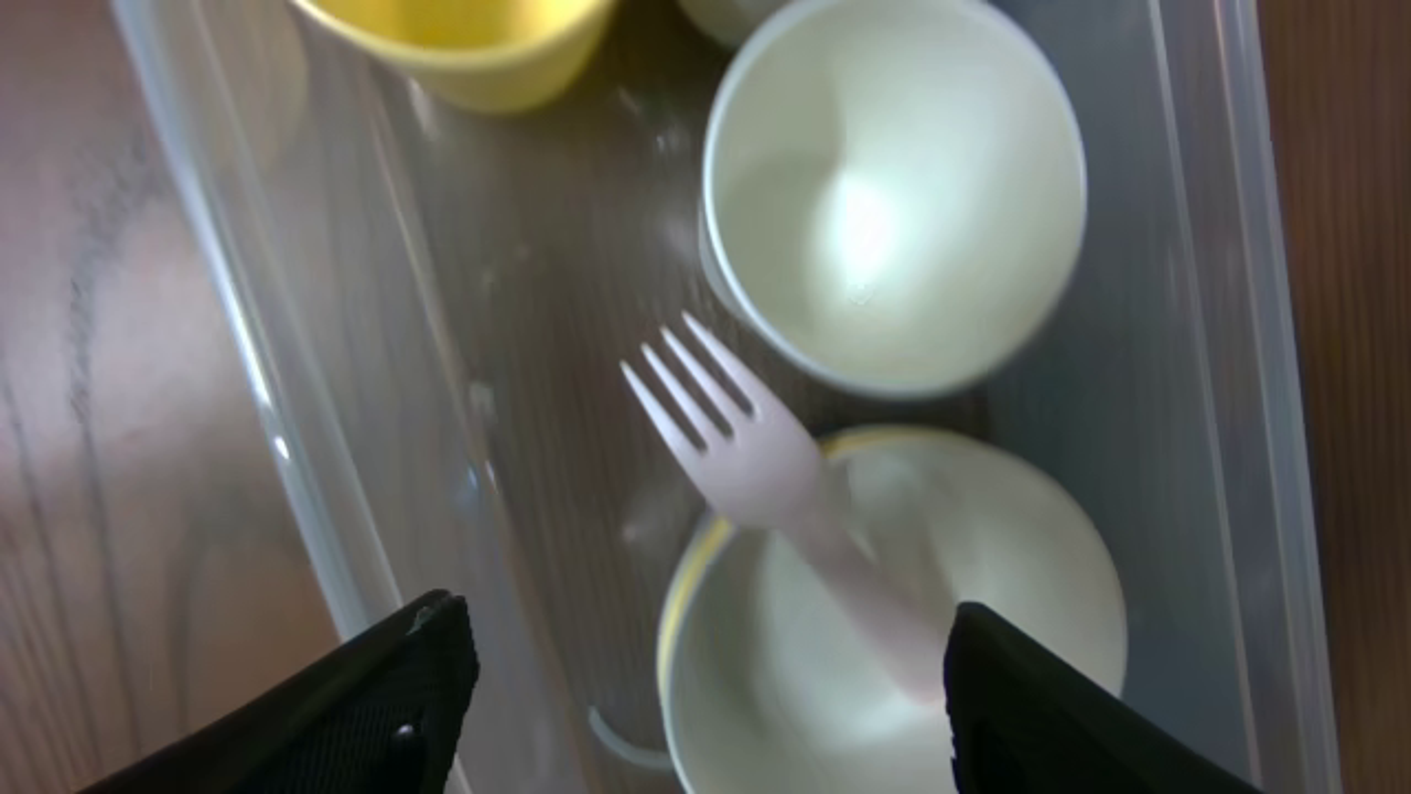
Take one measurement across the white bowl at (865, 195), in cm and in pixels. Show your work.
Real size ≈ 7.2 cm
Edge pixels: (704, 198), (1083, 198)
Apparent size = 1083 - 704 = 379 px
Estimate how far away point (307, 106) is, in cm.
19.9
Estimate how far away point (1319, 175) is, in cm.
25.1
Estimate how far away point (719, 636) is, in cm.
17.9
